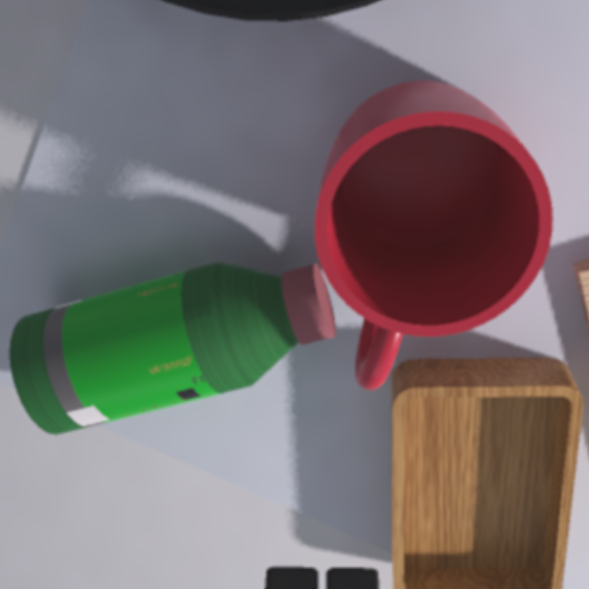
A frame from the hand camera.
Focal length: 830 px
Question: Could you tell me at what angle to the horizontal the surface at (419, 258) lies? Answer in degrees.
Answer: 86

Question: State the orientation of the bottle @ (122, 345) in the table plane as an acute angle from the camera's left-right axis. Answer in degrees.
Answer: 18

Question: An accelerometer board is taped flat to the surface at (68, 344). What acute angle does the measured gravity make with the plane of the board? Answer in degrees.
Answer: 47

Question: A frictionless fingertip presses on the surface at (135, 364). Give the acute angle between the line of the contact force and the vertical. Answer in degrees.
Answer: 11

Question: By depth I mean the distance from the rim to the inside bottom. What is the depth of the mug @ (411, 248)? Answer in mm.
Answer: 68

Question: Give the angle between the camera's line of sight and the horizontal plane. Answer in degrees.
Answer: 66

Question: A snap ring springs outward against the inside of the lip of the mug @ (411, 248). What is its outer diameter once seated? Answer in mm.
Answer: 67

